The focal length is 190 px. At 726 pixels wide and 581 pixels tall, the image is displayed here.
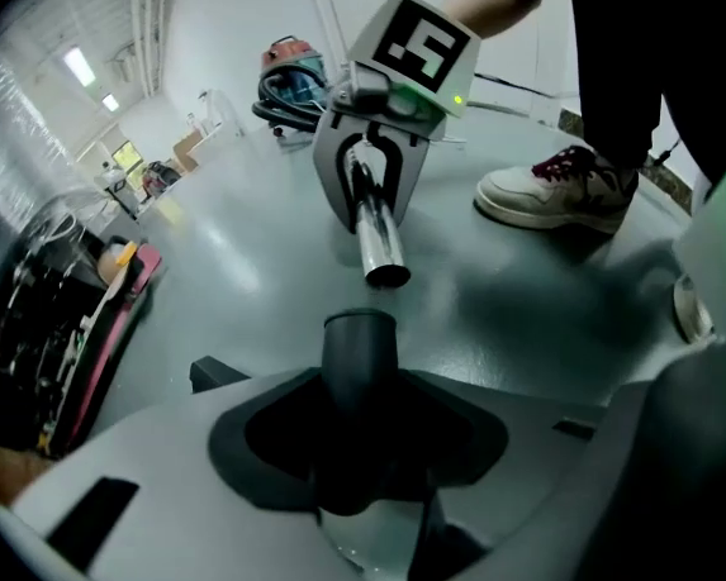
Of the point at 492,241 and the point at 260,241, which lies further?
the point at 260,241

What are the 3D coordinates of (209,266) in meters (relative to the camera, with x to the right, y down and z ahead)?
(-0.286, -0.042, 0.297)

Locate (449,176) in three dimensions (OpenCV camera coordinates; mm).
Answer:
(164, -213, 310)

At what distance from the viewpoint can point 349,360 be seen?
88 millimetres

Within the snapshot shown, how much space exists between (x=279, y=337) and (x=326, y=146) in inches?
7.79

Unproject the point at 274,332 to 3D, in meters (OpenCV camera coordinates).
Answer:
(-0.101, 0.049, 0.206)

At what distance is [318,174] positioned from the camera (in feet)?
0.50

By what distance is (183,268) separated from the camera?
1.046ft

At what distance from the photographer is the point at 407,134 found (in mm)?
138

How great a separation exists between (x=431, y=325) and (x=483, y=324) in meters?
0.05

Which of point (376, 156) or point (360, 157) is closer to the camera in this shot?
point (360, 157)

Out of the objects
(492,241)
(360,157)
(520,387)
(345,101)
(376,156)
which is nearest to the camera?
(345,101)

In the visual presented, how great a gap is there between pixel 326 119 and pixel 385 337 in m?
0.17

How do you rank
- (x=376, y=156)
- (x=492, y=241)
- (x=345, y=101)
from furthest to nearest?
1. (x=376, y=156)
2. (x=492, y=241)
3. (x=345, y=101)

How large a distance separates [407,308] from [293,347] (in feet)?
0.42

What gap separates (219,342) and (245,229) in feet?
0.76

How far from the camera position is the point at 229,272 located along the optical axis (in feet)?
0.90

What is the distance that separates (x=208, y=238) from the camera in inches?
13.95

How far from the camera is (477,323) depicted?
17.4 centimetres

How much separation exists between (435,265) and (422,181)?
0.20 m

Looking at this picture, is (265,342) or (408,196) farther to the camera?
(265,342)

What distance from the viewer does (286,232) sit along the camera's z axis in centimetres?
29.8

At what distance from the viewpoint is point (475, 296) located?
0.616ft
